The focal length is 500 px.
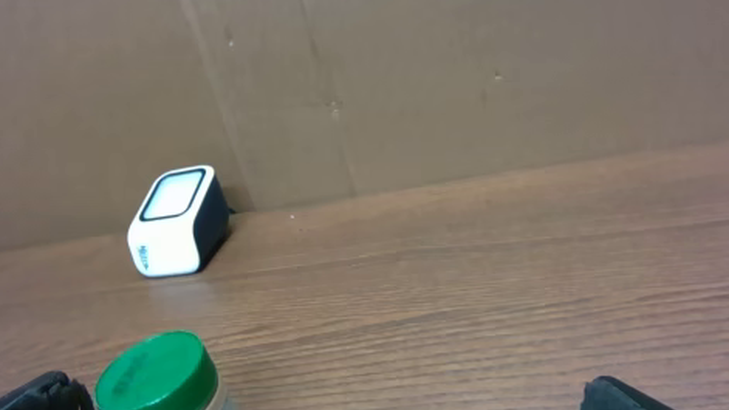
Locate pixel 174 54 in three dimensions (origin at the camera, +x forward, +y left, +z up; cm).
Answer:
(62.4, 24.0, 18.9)

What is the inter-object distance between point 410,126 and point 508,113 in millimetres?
113

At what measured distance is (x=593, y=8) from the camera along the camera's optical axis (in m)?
0.523

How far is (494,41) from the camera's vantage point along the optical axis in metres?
0.554

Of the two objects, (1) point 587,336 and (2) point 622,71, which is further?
(2) point 622,71

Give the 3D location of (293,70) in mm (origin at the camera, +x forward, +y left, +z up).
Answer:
(607, 86, 162)

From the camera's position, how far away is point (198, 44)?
61.2 centimetres

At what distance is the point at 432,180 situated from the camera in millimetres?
640

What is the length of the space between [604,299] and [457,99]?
295 millimetres

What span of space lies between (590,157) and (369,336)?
35.9 centimetres

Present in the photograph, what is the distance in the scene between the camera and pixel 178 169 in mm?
632

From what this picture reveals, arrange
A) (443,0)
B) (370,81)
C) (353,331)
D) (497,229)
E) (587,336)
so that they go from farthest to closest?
(370,81) > (443,0) > (497,229) > (353,331) > (587,336)

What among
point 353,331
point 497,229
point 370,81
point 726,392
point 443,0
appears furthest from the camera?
point 370,81

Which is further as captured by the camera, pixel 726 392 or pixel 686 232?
pixel 686 232

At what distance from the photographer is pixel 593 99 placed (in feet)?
1.849

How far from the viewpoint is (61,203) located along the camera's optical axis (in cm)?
77.0

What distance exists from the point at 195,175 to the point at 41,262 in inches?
12.71

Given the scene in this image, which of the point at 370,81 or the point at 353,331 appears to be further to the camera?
the point at 370,81

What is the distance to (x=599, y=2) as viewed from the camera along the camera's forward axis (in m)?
0.520

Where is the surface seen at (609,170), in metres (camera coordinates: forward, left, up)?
(0.559, -0.267, 0.037)

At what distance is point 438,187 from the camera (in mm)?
624

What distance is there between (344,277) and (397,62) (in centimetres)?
25.9

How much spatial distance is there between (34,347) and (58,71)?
1.230 ft
